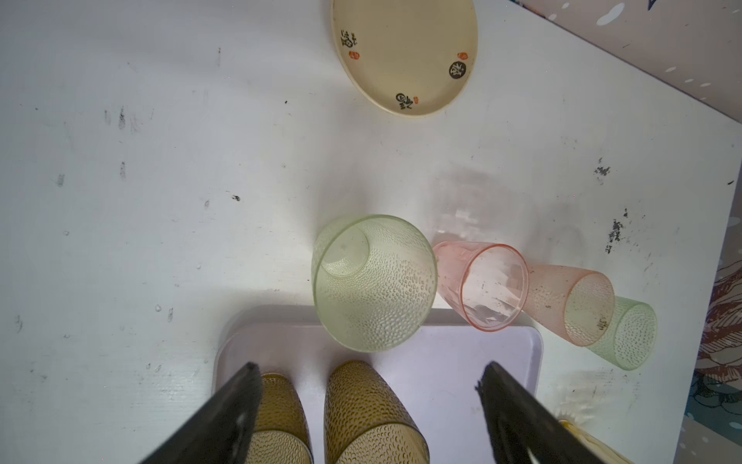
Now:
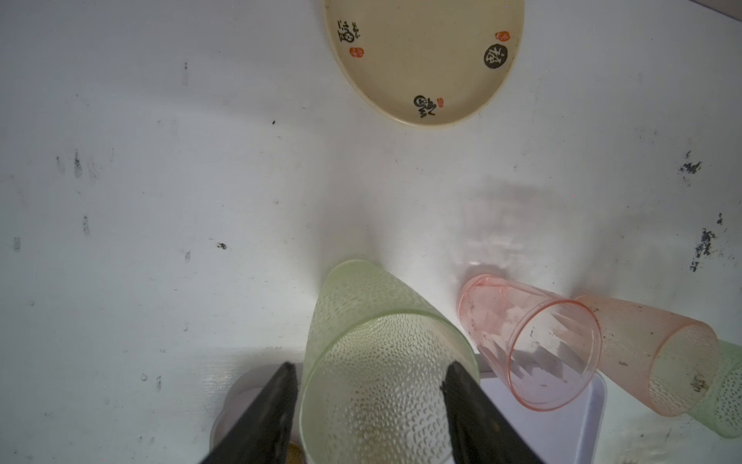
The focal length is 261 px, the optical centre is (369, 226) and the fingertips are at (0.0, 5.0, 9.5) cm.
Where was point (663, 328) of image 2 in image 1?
[574, 276]
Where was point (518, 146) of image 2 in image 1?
[474, 140]
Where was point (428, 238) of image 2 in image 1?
[405, 207]
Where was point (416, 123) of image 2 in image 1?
[398, 113]
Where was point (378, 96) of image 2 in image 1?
[369, 90]
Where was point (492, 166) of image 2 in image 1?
[455, 154]
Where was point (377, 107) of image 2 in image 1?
[369, 97]
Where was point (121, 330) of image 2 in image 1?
[142, 264]
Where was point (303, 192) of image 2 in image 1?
[306, 160]
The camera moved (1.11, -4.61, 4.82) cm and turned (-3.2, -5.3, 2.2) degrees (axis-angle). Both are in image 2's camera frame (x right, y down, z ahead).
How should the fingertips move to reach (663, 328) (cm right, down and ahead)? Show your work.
Match in image 1: (574, 276)
Lens distortion: small
With the camera's turn undone = (574, 276) rotated by (3.2, 5.3, -2.2) degrees = (616, 256)
Shift in y = 256 - 328 = -72 px
Pixels from centre = 256 - 226 = 30 px
Depth = (focal length · move down - pixels from centre · move ahead) / shift = (261 · (-4.61) - 30 · 4.82) / (-72) = (-1203.21 - 144.6) / (-72) = -1347.81 / (-72) = 18.7 cm
Right of the camera ≈ 21.2 cm
Down from the camera ≈ 6.8 cm
From the fingertips = (right, down, depth) - fingertips = (21.2, 6.8, 18.7) - (0.0, 5.0, 9.5) = (21.2, 1.8, 9.2) cm
Between the fingers? no
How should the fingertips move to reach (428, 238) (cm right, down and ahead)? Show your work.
Match in image 1: (405, 207)
Lens distortion: small
With the camera's turn undone = (405, 207) rotated by (3.2, 5.3, -2.2) degrees = (429, 190)
Shift in y = 190 - 238 = -48 px
Pixels from centre = 190 - 226 = -36 px
Depth = (focal length · move down - pixels from centre · move ahead) / shift = (261 · (-4.61) - (-36) · 4.82) / (-48) = (-1203.21 - (-173.52)) / (-48) = -1029.69 / (-48) = 21.5 cm
Right of the camera = (x - centre x) · depth / focal length = (428 - 369) · 21.5 / 261 = 4.9 cm
Down from the camera = (y - centre y) · depth / focal length = (238 - 226) · 21.5 / 261 = 1.0 cm
From the fingertips = (right, down, depth) - fingertips = (4.9, 1.0, 21.5) - (0.0, 5.0, 9.5) = (4.9, -4.0, 12.0) cm
Between the fingers? no
